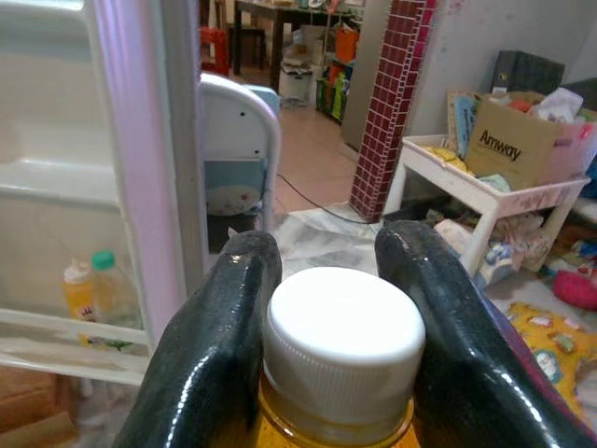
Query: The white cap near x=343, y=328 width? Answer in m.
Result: 0.027 m
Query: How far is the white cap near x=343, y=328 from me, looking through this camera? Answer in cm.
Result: 6.3 cm
